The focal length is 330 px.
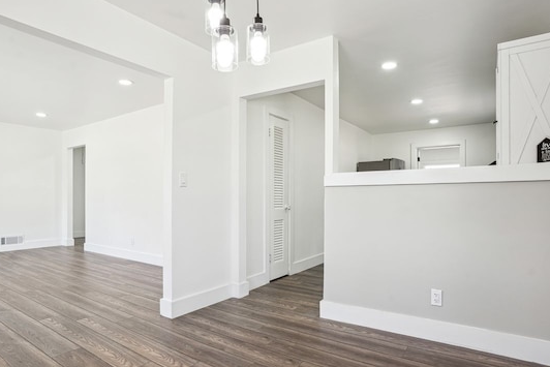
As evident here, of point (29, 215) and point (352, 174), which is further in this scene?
point (29, 215)

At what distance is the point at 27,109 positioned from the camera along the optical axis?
204 inches

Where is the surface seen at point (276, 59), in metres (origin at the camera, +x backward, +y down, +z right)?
(-3.34, -1.23, 0.01)

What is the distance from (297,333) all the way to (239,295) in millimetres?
1036

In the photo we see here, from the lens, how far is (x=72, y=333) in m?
2.50

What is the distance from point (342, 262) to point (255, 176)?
1472 millimetres

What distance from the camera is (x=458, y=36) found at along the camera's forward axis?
10.4 feet

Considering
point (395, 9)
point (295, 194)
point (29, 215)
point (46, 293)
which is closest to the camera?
point (395, 9)

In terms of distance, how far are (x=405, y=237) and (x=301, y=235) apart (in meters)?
2.31

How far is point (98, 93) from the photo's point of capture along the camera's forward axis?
177 inches

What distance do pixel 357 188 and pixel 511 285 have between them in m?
1.24

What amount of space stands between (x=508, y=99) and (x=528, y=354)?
1728 mm

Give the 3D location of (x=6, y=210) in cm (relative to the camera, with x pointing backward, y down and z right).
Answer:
(-609, 52, -512)

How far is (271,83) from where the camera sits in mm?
3351

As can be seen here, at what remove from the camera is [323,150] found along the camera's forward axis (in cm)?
552

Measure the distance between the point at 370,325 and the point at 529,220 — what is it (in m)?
1.37

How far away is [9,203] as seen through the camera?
615 centimetres

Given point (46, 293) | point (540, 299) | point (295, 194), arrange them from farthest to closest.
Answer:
point (295, 194), point (46, 293), point (540, 299)

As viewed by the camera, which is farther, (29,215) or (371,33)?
(29,215)

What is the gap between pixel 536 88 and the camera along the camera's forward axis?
240 cm

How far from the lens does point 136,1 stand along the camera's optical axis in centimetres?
243

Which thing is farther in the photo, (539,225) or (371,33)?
(371,33)

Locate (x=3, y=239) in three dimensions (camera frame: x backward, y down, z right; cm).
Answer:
(-603, 106, -514)
